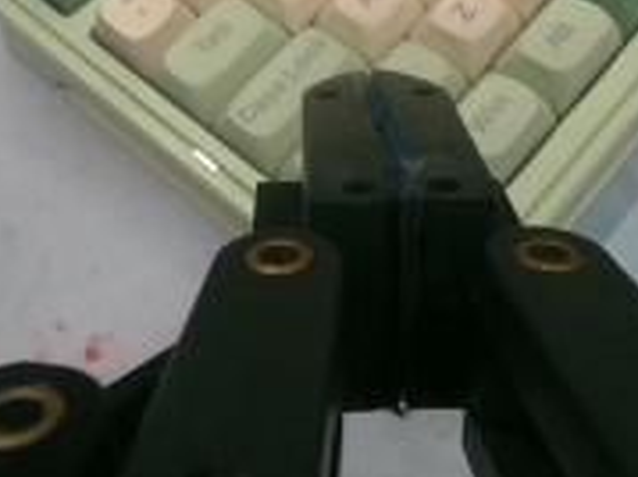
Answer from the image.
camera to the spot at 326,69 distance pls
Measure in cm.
15.7 cm
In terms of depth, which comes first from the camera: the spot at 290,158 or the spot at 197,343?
the spot at 197,343
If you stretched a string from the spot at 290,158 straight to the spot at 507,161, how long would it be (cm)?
4.3 cm
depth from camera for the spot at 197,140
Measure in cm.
16.2 cm
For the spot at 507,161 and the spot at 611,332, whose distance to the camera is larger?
the spot at 507,161
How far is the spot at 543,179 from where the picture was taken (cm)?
15.0 cm
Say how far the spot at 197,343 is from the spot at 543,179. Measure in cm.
10.2 cm
